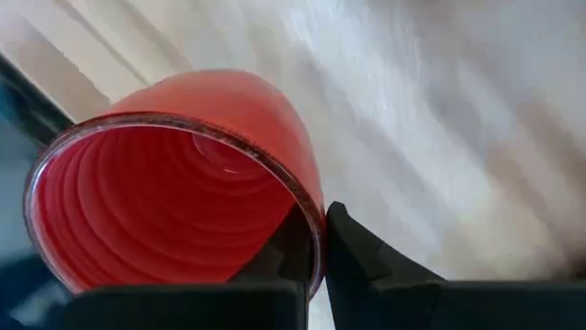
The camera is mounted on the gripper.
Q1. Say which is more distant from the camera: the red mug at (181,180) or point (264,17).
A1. point (264,17)

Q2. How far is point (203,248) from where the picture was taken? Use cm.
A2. 13.5 centimetres

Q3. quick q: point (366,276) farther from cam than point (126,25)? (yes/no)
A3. no

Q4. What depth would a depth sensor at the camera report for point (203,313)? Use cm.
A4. 3.4 centimetres

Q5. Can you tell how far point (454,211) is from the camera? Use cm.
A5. 30.2 centimetres

